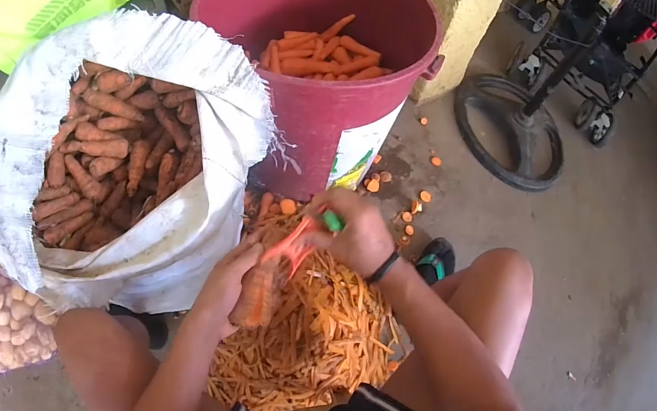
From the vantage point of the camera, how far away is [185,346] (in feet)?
1.144

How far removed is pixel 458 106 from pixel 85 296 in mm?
1227

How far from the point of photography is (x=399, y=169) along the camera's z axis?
3.548 ft

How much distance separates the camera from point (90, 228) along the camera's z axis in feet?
1.858

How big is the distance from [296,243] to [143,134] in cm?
42.1

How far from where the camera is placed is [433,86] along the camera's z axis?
3.673ft

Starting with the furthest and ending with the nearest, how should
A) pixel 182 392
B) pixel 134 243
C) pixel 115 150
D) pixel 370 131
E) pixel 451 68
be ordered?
1. pixel 451 68
2. pixel 370 131
3. pixel 115 150
4. pixel 134 243
5. pixel 182 392

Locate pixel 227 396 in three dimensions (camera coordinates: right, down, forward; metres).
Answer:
(-0.241, 0.473, 0.762)

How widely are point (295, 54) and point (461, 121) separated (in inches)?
25.41

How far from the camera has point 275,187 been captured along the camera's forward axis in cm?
88.1

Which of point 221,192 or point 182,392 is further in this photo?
point 221,192

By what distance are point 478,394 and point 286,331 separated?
0.412 meters

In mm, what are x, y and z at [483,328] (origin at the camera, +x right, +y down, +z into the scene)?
(206, 152, 411)

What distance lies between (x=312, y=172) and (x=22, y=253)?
597mm

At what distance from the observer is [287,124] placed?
1.972 ft

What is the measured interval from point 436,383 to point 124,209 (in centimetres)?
60.7

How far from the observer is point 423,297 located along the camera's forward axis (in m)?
0.401

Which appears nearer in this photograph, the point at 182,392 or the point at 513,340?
the point at 182,392

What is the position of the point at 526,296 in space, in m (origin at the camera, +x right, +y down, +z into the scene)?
(0.280, 0.117, 0.427)

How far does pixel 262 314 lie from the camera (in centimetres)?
40.4

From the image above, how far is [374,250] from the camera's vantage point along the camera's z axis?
16.67 inches

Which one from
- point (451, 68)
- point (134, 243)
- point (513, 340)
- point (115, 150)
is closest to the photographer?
point (513, 340)
